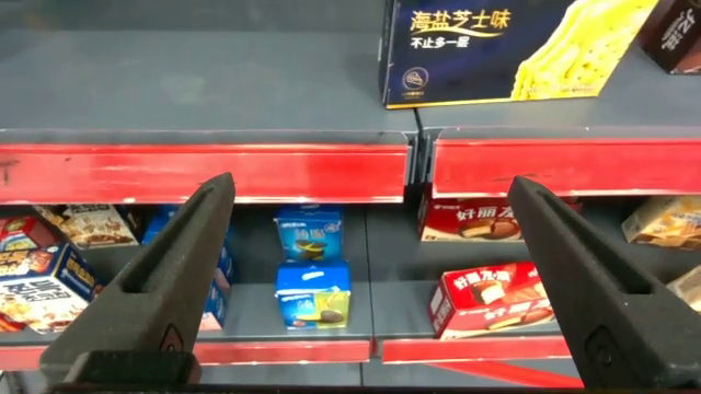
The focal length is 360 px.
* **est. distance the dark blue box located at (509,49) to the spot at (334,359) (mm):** 504
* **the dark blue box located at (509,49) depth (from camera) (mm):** 216
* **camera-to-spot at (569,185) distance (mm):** 238
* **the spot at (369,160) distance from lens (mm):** 225
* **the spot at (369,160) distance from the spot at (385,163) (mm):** 10
